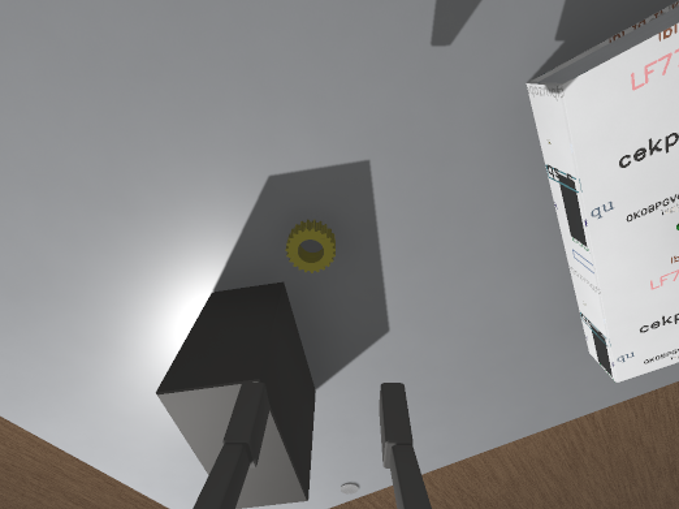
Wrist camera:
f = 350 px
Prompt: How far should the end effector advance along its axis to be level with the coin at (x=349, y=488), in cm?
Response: 10.2 cm

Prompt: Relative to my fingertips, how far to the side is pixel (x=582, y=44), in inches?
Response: Right: 4.8 in

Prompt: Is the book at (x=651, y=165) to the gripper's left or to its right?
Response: Right

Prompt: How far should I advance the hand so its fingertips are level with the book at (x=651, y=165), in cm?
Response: 9.2 cm

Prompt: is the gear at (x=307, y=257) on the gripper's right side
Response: No

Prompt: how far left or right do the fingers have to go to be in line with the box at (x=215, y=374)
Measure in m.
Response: Left: 0.055 m

